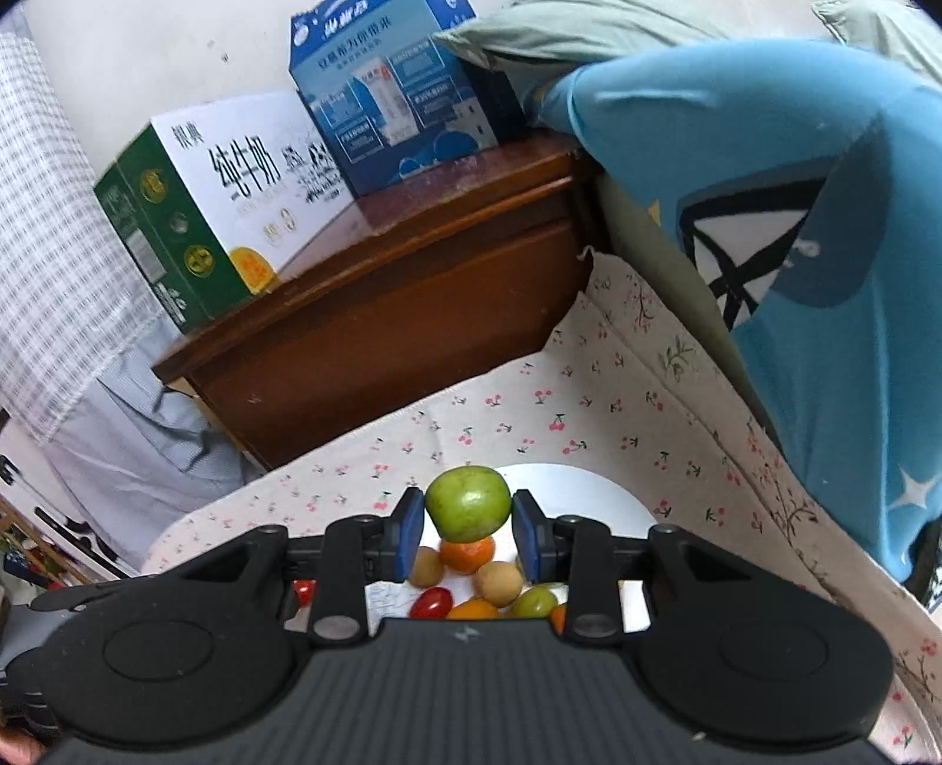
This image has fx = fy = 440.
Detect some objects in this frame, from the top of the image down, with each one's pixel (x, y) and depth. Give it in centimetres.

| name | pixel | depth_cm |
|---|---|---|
| blue cardboard box | [391, 105] | 45.9 |
| white green milk box | [209, 202] | 31.6 |
| brown wooden cabinet | [444, 276] | 36.9 |
| white plate | [558, 489] | 27.6 |
| orange fruit | [466, 558] | 24.8 |
| light brown round fruit | [428, 571] | 25.2 |
| light brown round fruit | [499, 583] | 22.6 |
| red small fruit | [435, 602] | 23.6 |
| orange fruit | [473, 609] | 21.5 |

